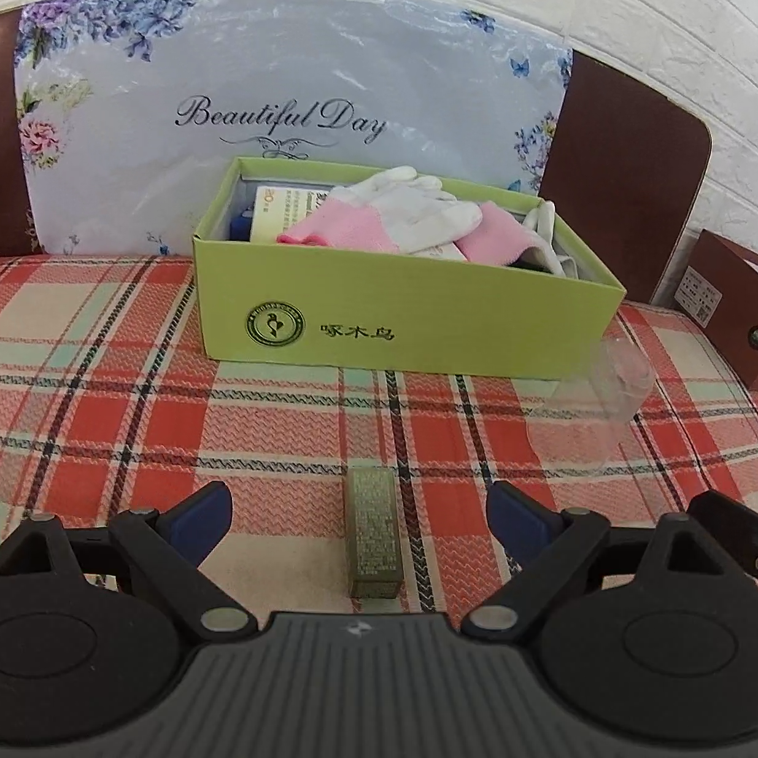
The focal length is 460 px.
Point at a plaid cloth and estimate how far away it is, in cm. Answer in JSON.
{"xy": [58, 353], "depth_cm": 27.0}
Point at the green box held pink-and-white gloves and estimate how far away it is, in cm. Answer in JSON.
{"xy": [395, 218], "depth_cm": 29.2}
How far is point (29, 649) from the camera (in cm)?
4.3
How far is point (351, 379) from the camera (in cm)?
29.8
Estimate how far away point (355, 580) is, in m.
0.181
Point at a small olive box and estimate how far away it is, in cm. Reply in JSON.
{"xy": [374, 534], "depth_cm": 19.6}
